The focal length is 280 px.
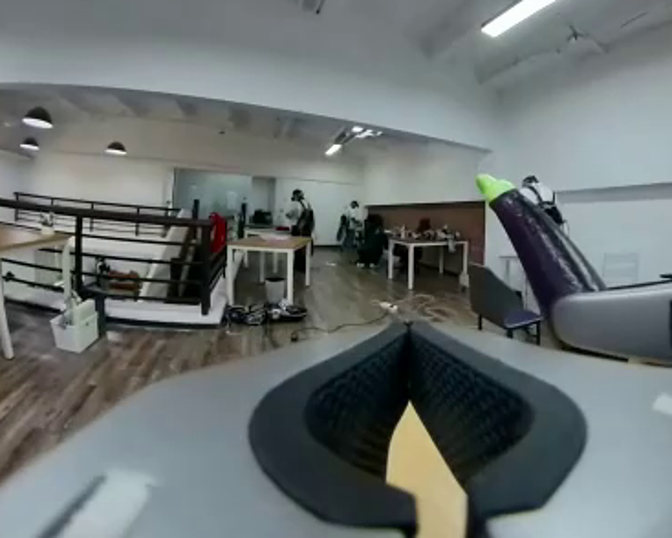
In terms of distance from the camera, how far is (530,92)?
2599 millimetres

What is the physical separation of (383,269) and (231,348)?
3896 millimetres

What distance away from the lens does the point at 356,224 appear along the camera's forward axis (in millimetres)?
6052

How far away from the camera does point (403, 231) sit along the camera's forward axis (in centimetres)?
504.5

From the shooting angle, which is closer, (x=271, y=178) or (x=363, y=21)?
(x=363, y=21)

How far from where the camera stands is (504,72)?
262.9cm

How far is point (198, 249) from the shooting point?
114.19 inches

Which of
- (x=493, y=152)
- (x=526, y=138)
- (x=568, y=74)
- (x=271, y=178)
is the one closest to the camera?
(x=568, y=74)

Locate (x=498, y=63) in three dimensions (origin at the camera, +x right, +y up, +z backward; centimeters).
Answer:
(214.0, 276.4, -261.1)

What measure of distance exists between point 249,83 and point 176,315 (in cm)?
237.4

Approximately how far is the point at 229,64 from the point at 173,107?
3435 mm

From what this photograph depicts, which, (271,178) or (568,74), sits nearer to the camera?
(568,74)

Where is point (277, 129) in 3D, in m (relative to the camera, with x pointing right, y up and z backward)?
(-1.306, 2.749, -5.240)

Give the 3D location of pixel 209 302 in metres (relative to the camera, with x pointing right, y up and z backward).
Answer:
(-1.264, -0.370, -2.881)

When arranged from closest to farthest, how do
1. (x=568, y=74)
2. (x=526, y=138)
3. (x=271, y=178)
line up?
(x=568, y=74), (x=526, y=138), (x=271, y=178)

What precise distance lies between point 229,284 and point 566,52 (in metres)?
4.834

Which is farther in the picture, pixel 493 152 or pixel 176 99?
pixel 493 152

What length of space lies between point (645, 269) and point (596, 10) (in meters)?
2.860

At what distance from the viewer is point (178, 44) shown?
2.139 metres

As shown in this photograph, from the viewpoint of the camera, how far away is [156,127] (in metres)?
4.878

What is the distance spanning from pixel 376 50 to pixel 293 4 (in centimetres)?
112.6

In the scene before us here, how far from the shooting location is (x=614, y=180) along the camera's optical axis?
6.192ft

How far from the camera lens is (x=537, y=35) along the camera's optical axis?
1854 mm
